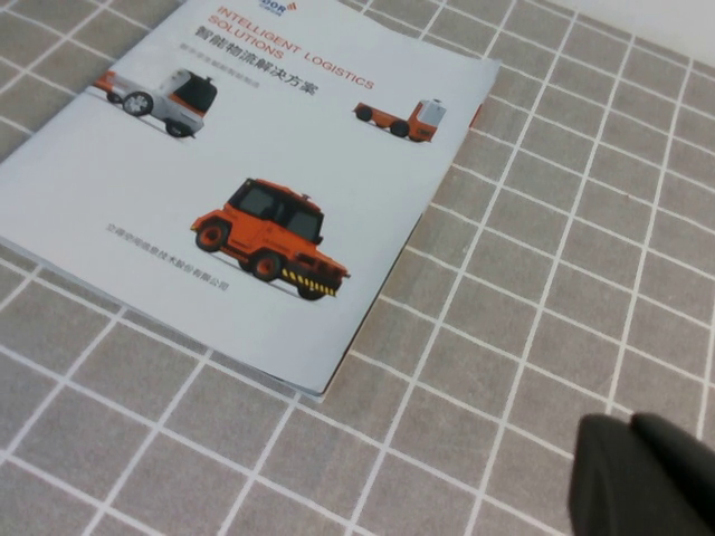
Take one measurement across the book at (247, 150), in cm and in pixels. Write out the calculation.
True size ≈ 21.1 cm
Edge pixels: (99, 77), (410, 232)
Apparent size = √((410 − 99)² + (232 − 77)²) = 347 px
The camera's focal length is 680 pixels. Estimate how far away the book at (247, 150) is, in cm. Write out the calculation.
Distance from the camera = focal length × true size ÷ apparent size = 680 × 21.1 ÷ 347 = 41.3 cm
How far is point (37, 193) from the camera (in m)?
0.360
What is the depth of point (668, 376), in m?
0.375
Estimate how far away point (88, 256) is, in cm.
34.5
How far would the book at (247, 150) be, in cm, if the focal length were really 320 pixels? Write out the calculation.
Distance from the camera = focal length × true size ÷ apparent size = 320 × 21.1 ÷ 347 = 19.5 cm
